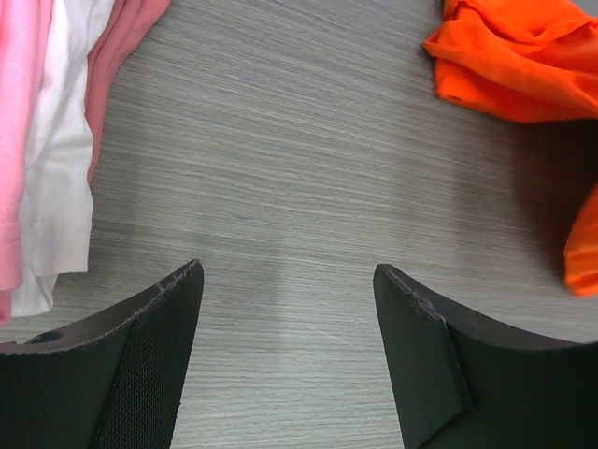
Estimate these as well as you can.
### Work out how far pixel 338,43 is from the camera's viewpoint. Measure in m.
about 0.304 m

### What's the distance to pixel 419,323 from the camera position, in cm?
about 9.8 cm

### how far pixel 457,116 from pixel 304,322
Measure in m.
about 0.237 m

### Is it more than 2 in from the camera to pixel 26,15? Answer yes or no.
yes

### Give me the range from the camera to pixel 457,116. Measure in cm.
about 34.0 cm

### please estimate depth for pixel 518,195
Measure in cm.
about 35.2 cm

